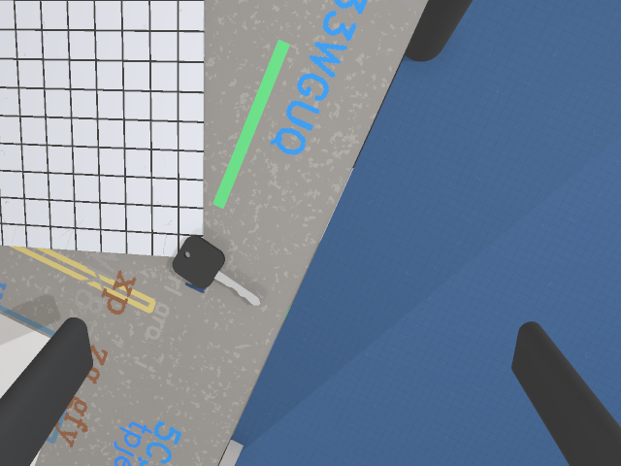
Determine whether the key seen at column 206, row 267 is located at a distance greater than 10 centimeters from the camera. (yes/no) yes
